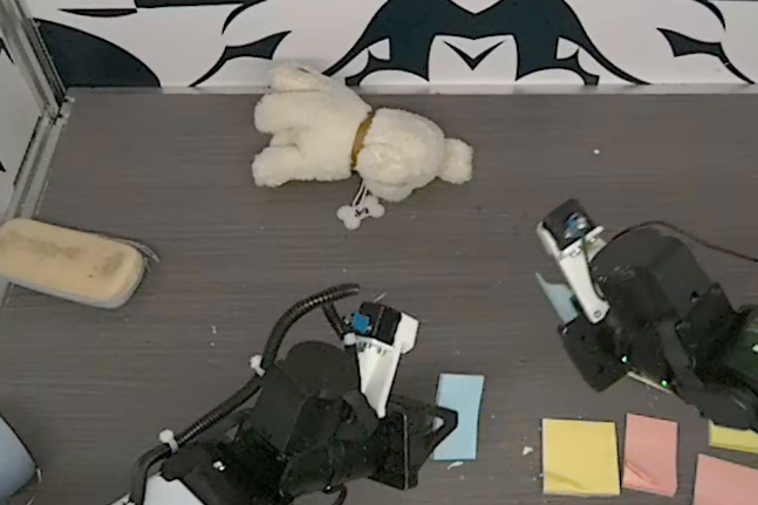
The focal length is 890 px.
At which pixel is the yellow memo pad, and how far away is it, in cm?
(575, 458), 90.3 cm
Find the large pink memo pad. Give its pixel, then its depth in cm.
(729, 499), 86.6 cm
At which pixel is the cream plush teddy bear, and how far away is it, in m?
(308, 121), 1.054 m
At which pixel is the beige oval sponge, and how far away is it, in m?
(49, 258), 0.997 m
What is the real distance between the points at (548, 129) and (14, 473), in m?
0.76
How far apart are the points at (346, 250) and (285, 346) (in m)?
0.44
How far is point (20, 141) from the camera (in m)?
1.22
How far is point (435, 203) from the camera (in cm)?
109.5
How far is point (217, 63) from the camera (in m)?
1.22
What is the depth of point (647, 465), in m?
0.89
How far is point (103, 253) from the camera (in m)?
1.00
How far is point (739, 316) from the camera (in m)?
0.61
